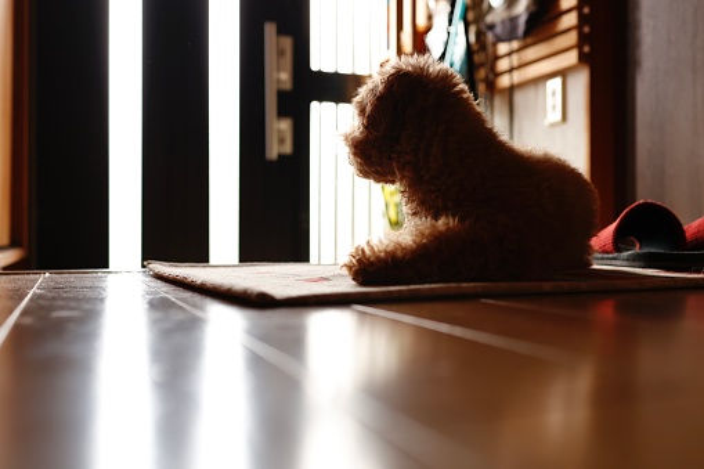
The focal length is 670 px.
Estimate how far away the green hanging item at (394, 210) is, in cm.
264.6
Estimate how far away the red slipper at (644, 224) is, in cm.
143.8
